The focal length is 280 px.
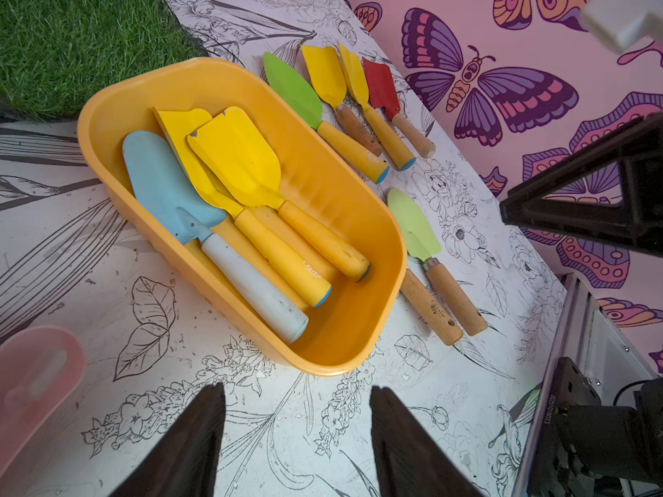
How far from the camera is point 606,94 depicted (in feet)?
1.428

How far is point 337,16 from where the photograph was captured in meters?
0.512

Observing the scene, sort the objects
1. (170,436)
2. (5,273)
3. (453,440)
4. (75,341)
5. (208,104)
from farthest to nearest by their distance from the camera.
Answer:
(453,440) → (208,104) → (5,273) → (75,341) → (170,436)

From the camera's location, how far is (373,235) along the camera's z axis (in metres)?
0.274

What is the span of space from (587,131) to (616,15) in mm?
387

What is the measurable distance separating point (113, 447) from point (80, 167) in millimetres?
190

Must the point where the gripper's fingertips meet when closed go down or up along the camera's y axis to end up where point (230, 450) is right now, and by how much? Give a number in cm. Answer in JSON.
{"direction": "down", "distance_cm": 8.0}

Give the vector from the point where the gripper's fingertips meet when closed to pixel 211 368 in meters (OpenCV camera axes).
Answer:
(-0.077, 0.033, 0.101)

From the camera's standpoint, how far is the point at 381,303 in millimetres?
224

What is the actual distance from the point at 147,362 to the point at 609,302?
71.6cm

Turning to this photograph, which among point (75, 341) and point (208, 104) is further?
point (208, 104)

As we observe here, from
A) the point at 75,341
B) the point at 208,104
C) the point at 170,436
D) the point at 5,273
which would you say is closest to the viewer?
the point at 170,436

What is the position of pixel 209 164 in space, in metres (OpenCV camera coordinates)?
(-0.102, -0.065, 0.219)

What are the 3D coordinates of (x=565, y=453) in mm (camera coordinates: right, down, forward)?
(254, 212, 344)

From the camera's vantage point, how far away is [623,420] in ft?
1.065

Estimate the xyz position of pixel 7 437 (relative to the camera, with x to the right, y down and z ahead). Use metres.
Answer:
(-0.150, 0.082, 0.113)

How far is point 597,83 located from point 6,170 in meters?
0.676

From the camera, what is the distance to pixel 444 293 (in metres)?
0.335

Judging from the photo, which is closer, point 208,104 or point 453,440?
point 208,104

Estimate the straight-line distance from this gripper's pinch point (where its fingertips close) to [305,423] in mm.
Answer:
146

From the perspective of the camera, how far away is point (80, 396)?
15.2 cm

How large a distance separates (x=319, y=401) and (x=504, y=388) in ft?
0.805

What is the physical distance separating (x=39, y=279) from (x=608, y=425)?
1.731 feet

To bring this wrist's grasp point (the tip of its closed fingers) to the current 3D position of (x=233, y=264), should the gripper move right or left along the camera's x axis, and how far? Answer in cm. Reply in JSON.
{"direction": "left", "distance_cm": 6.3}

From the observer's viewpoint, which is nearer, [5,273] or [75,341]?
[75,341]

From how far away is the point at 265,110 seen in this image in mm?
251

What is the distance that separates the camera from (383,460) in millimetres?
89
